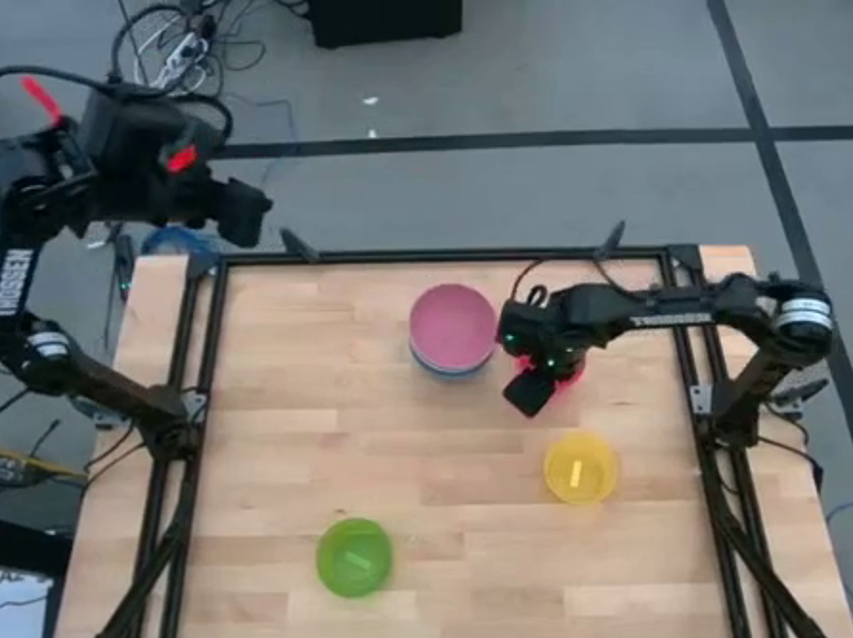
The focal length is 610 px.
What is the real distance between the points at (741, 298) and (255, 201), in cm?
53.4
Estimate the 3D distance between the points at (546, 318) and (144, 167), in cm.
51.5
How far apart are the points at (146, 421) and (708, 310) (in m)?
0.77
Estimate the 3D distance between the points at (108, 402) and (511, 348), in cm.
56.2
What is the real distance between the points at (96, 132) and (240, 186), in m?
0.13
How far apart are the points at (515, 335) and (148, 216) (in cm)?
47.8
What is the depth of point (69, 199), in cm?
52.1
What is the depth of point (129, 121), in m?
0.51
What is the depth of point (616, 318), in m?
0.76
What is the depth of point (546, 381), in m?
0.95
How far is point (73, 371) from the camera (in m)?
0.70
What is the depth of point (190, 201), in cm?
62.2
